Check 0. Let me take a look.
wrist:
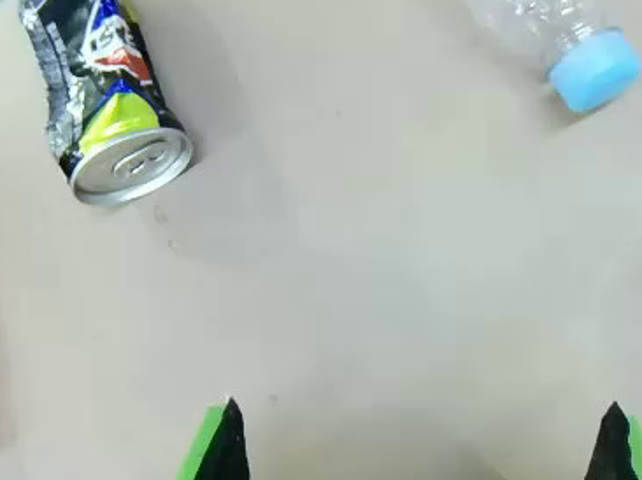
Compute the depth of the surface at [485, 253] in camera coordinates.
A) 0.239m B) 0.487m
A) 0.239m
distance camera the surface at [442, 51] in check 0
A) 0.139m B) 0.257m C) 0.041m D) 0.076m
B) 0.257m
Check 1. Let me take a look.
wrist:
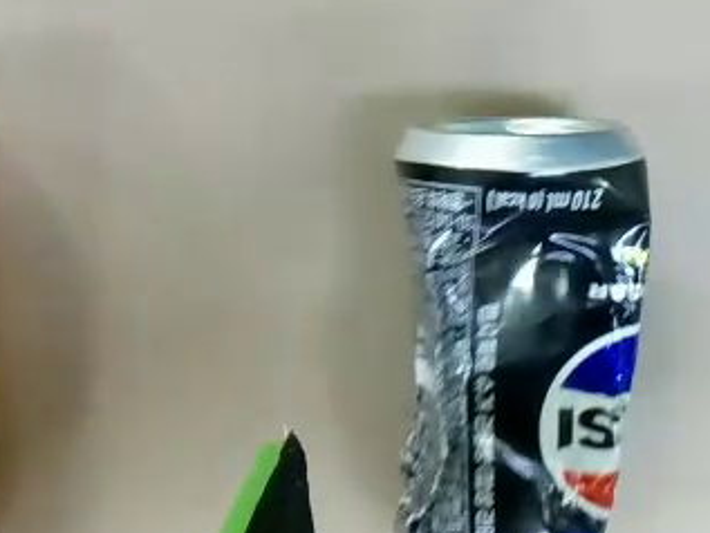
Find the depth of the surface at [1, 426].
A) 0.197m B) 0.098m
A) 0.197m
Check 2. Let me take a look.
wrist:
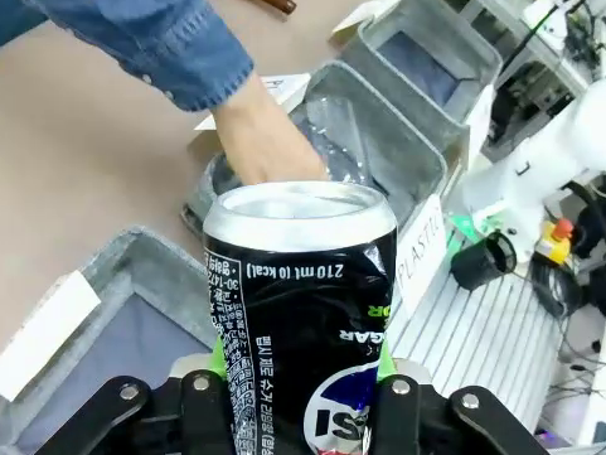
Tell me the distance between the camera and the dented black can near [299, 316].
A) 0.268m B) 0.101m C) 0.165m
B) 0.101m
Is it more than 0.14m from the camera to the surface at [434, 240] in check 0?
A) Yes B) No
A) Yes
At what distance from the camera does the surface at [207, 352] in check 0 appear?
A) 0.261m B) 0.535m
A) 0.261m
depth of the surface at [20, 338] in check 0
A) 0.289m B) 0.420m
A) 0.289m
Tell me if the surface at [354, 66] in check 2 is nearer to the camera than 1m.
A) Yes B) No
A) Yes
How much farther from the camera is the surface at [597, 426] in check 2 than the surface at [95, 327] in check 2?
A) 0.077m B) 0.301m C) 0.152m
B) 0.301m
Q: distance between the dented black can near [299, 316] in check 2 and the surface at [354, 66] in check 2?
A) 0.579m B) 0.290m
A) 0.579m
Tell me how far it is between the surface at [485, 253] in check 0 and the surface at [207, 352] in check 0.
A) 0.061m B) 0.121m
B) 0.121m
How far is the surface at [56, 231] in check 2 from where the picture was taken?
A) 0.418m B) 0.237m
A) 0.418m
